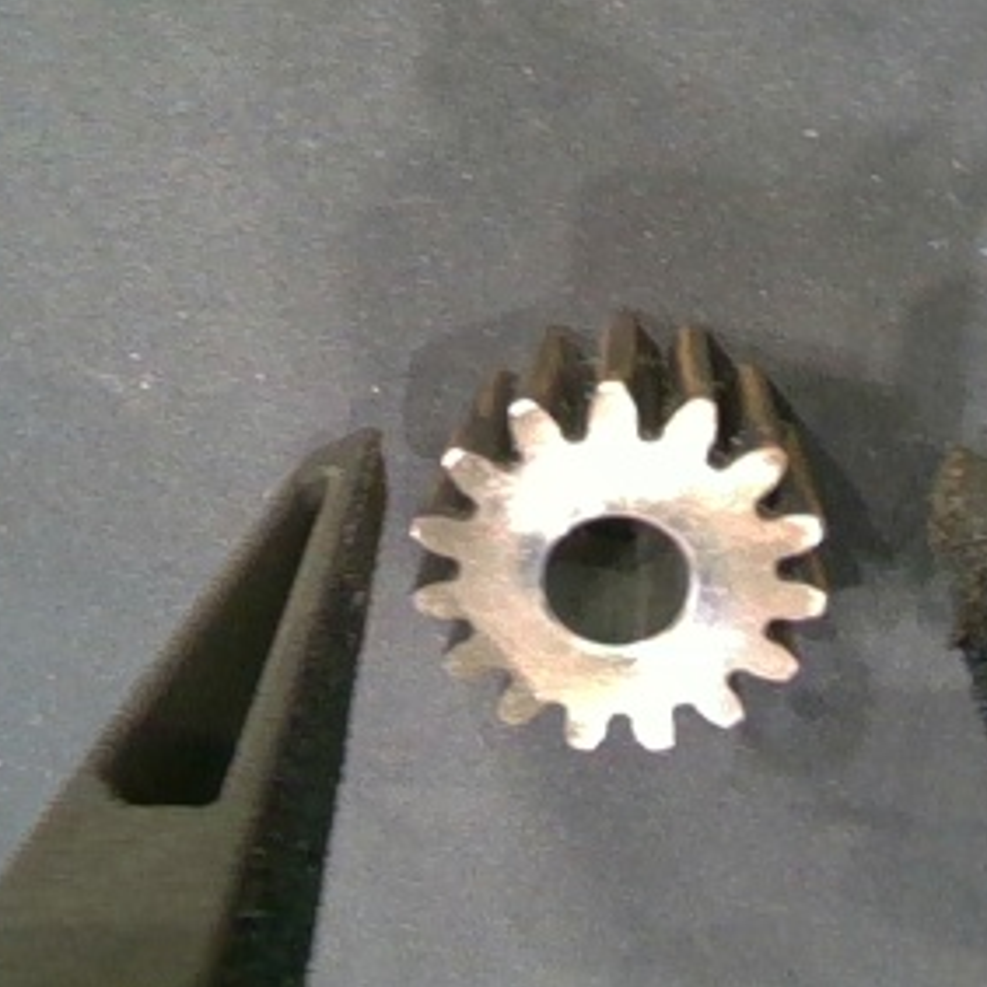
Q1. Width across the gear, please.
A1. To grasp the gear, the gripper must open about 4.0 cm.

